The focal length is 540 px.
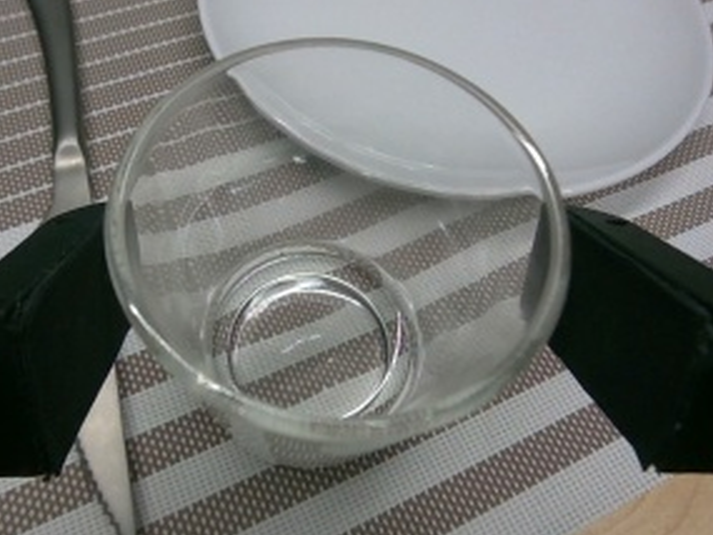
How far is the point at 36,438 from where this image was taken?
0.070 m

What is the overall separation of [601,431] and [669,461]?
9.2 centimetres

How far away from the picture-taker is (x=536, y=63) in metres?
0.225

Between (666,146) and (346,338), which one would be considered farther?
(666,146)

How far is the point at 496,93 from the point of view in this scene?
0.216 m

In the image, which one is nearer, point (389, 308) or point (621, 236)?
point (621, 236)

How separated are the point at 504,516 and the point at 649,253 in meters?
0.097

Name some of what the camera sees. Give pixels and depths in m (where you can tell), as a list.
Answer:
- mat (546,453): 0.162 m
- plate (524,41): 0.231 m
- glass (336,256)

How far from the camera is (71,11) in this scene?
20.5cm

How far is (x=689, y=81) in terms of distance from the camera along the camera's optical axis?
21.4 cm

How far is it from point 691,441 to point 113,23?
0.232 metres

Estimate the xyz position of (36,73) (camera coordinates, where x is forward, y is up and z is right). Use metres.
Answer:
(0.196, 0.075, -0.123)

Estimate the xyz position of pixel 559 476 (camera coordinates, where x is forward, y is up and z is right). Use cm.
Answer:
(15.9, -5.9, 5.6)

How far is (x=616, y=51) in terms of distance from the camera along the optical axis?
0.230 m

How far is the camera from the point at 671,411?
3.13 inches

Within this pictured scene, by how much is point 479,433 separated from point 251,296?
0.252 feet

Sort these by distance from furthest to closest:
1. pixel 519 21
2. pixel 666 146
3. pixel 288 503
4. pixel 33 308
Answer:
pixel 519 21 > pixel 666 146 > pixel 288 503 > pixel 33 308

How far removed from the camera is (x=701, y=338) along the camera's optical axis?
0.244ft
